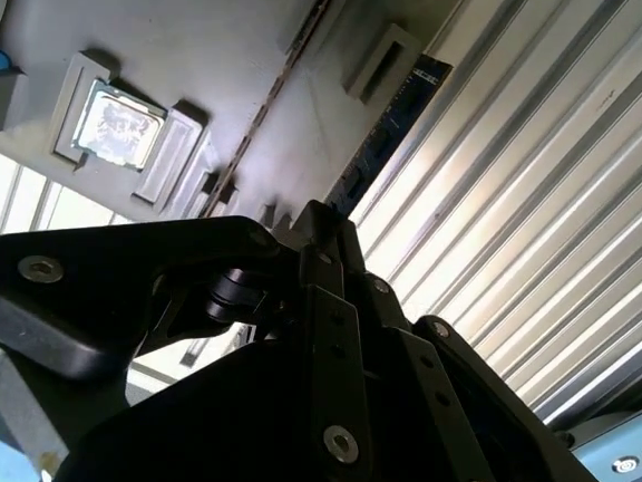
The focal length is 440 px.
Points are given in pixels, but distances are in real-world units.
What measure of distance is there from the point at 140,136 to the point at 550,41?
205 mm

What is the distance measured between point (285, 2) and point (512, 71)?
0.379 ft

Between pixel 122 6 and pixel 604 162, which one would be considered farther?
pixel 604 162

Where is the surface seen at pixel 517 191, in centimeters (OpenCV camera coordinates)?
(11.1, -2.8, 25.0)

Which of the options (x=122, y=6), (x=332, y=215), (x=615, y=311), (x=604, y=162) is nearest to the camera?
(x=332, y=215)

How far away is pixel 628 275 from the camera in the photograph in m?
0.277

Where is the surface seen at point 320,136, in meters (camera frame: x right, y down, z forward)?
(0.000, -0.053, 0.225)

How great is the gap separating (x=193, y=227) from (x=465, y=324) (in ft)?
0.778

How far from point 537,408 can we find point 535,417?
0.905 feet

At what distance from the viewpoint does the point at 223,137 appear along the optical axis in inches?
8.82

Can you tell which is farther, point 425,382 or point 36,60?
point 36,60

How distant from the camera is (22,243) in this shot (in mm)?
74

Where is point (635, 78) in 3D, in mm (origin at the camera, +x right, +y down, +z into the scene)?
(158, -81, 224)

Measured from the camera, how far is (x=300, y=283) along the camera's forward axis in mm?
102

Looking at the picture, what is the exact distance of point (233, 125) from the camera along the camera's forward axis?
22.1 cm

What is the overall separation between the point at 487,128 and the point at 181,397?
0.706 feet

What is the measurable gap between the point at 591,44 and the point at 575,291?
147mm

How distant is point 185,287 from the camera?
9.5 cm

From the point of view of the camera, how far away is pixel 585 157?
242 mm

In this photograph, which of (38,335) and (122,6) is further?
(122,6)

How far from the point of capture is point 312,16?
0.187m

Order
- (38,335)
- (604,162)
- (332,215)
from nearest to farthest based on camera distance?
(38,335) < (332,215) < (604,162)

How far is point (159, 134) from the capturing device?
0.216 m
